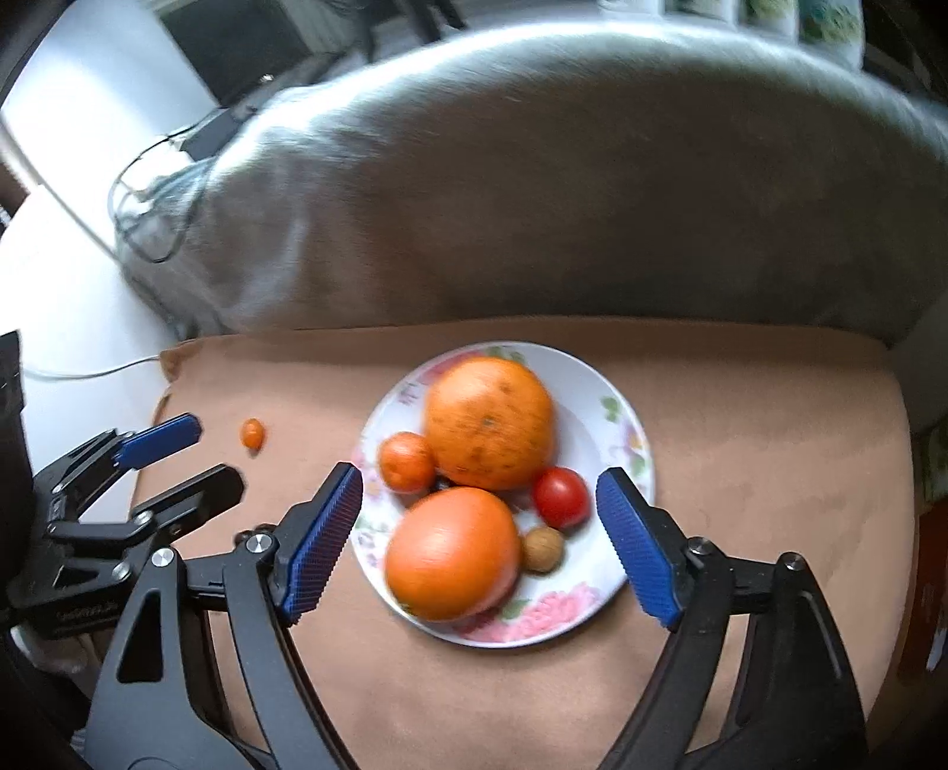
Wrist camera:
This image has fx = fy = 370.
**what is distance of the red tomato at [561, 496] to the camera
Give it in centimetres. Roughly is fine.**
Somewhere near 17 centimetres.

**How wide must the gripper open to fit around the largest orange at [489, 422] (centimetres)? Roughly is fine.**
Just about 7 centimetres.

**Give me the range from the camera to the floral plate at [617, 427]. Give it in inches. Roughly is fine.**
Maybe 7 inches.

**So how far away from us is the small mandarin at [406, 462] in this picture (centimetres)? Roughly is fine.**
I'd say 20 centimetres.

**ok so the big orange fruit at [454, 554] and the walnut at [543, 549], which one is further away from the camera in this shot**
The walnut sits farther back.

